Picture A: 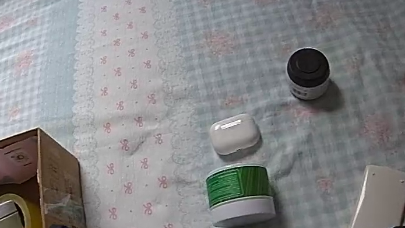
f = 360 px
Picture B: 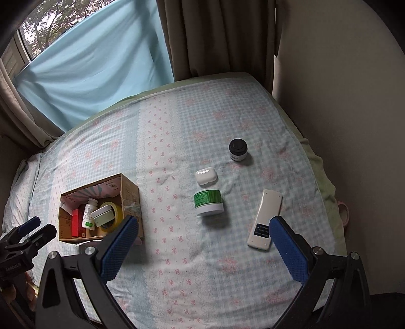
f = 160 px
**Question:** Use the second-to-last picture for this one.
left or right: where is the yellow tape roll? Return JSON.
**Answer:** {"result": "left"}

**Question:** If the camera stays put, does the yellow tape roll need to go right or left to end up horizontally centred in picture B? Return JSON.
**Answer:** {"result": "right"}

